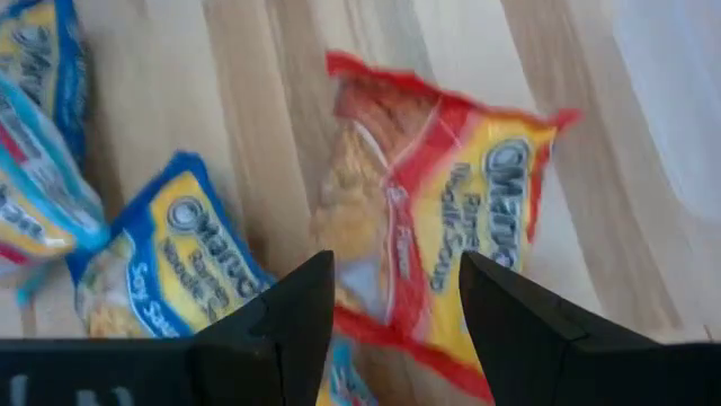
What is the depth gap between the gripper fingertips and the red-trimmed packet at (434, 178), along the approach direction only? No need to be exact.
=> Close to 7 cm.
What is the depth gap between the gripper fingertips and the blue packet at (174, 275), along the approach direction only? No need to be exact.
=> Close to 7 cm.
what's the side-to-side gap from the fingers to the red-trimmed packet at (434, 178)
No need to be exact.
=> Just about 2 cm right.
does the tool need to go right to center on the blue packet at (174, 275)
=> No.
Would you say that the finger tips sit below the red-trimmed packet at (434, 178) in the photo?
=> Yes.
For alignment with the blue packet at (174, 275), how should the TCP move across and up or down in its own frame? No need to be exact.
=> It's 11 cm left and 5 cm down.
